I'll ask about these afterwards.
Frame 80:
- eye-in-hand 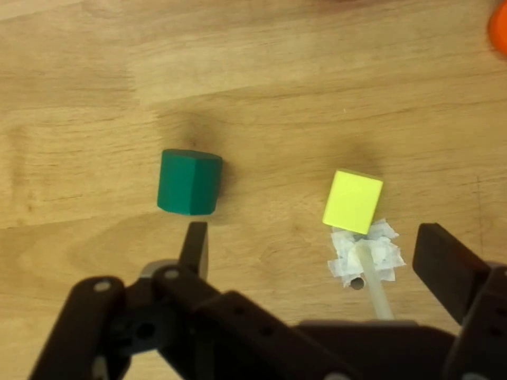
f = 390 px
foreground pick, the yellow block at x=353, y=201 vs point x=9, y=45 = the yellow block at x=353, y=201
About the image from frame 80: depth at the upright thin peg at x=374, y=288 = 22 cm
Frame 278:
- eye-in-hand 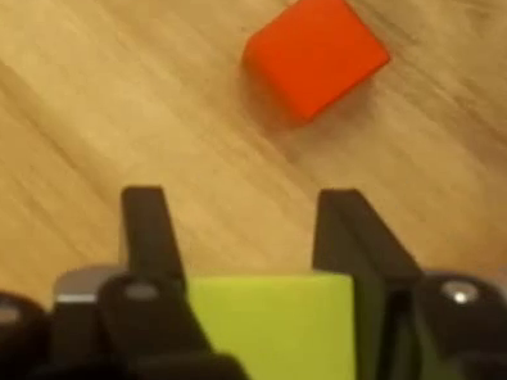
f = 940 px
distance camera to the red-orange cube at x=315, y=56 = 30 cm
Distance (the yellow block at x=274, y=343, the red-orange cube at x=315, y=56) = 17 cm
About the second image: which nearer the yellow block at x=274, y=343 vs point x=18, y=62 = the yellow block at x=274, y=343
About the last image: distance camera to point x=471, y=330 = 13 cm
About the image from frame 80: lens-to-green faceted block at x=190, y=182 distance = 24 cm
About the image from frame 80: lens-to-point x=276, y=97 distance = 26 cm
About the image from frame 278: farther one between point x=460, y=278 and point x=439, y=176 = point x=439, y=176
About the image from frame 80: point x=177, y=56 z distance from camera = 26 cm
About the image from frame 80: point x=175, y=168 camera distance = 24 cm
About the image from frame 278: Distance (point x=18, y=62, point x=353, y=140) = 12 cm
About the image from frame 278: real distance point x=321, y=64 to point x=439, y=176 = 6 cm
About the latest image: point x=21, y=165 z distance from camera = 33 cm
